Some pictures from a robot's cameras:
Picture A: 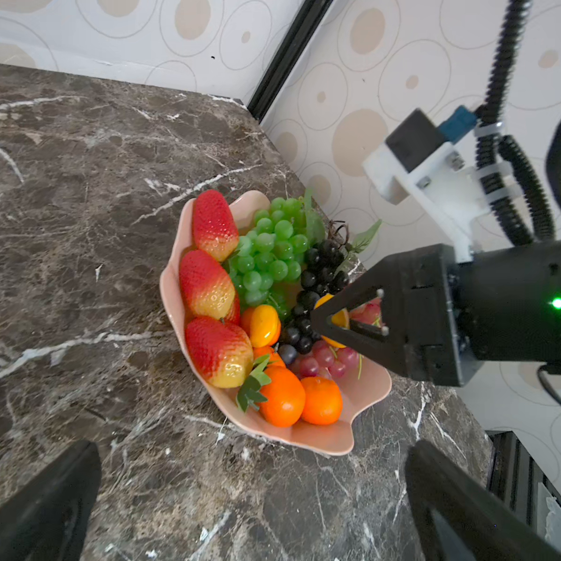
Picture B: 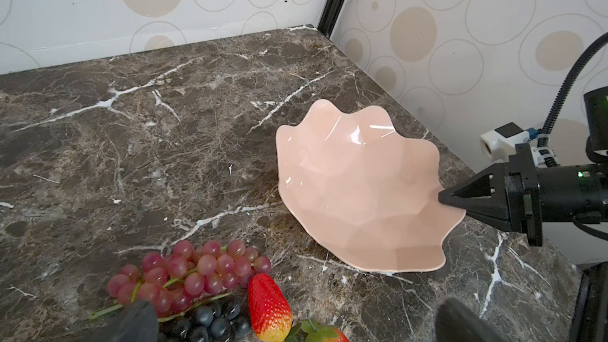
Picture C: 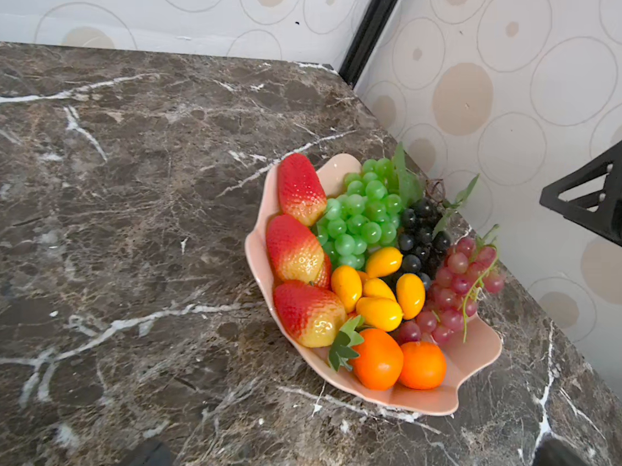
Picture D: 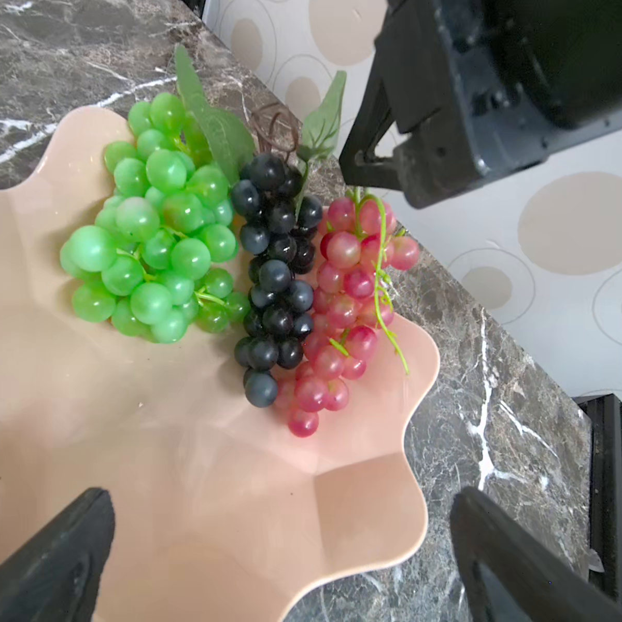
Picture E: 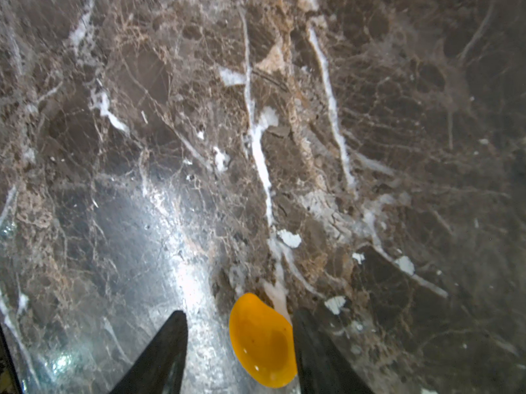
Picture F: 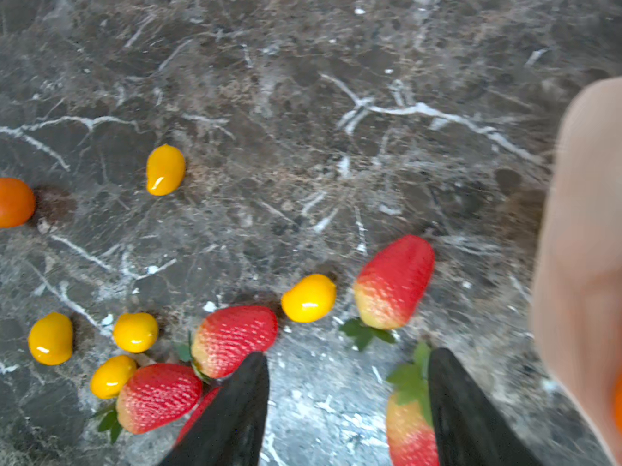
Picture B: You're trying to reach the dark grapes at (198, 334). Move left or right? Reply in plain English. Going by the photo, left.
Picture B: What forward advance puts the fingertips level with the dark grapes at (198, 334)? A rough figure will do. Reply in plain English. 9 centimeters.
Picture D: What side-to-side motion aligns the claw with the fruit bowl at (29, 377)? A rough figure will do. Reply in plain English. 11 centimeters to the left, roughly.
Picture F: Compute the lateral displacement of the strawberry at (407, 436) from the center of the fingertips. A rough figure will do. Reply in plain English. Around 3 centimeters to the right.
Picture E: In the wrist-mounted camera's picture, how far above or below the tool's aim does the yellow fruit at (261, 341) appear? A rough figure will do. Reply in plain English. Moving 1 centimeter down aligns it.
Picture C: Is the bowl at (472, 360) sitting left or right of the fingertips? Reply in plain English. Right.
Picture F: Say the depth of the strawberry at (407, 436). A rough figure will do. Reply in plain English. It's 17 centimeters away.
